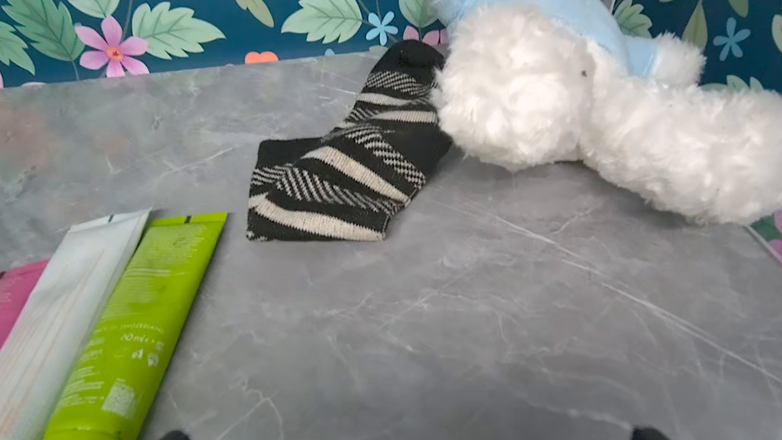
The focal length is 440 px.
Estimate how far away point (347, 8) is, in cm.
42.5
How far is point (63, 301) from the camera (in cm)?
21.4
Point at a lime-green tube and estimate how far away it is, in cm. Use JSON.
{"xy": [130, 339], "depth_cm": 19.5}
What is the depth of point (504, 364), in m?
0.210
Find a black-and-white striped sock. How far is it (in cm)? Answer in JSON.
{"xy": [348, 174], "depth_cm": 27.2}
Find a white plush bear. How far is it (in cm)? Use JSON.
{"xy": [567, 92], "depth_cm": 19.9}
